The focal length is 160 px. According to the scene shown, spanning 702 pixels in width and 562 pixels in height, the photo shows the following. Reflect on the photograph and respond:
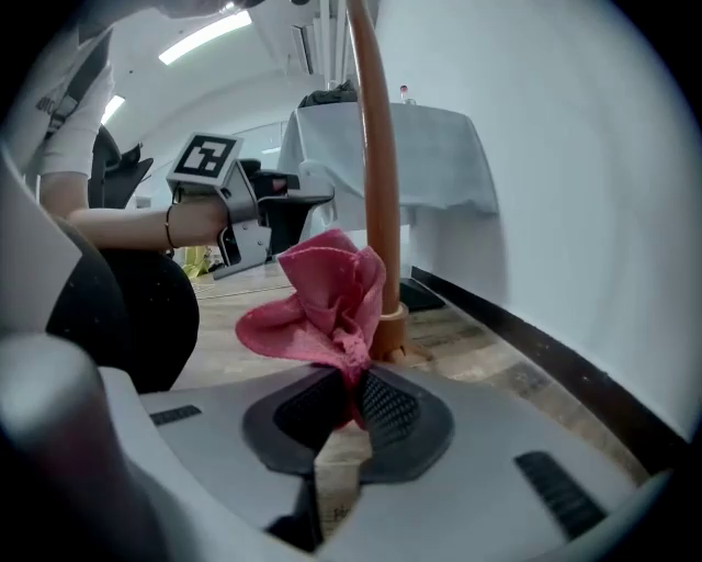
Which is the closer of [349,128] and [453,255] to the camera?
[349,128]

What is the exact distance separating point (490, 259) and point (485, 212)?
0.159 meters

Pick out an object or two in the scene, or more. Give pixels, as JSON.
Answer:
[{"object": "collar", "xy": [387, 330]}]

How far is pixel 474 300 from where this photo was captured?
55.6 cm

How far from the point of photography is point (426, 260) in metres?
0.937

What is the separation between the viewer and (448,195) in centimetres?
46.0

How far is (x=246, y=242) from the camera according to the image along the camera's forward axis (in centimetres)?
15.4

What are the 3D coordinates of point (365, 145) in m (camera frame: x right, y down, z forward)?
(0.011, -0.126, 0.129)

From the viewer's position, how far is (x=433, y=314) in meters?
0.619

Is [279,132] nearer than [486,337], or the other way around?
[486,337]

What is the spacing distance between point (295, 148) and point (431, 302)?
2.513 feet

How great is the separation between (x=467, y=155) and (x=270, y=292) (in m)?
1.215

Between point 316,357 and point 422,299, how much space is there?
0.705 meters

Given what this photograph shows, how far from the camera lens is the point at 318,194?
198 millimetres

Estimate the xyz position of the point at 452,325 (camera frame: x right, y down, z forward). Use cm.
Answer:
(35.6, 16.1, 53.6)

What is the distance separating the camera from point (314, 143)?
0.369m

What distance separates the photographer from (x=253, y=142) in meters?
1.838

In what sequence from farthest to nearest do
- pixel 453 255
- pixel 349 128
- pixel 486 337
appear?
pixel 453 255
pixel 486 337
pixel 349 128
